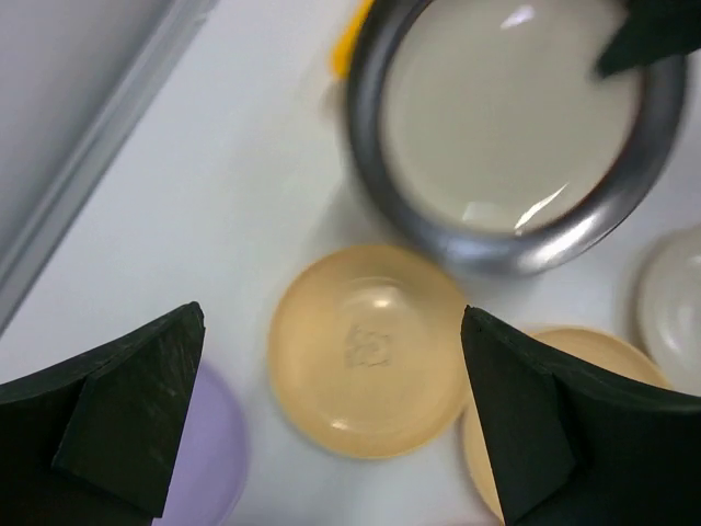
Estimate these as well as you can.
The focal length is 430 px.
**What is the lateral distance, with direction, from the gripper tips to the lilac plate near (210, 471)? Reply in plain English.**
The horizontal offset in the image from the tool tip to the lilac plate near (210, 471) is 13.1 cm to the left.

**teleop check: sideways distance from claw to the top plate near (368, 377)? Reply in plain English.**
The left-right offset of the top plate near (368, 377) with respect to the end effector is 2.1 cm to the right.

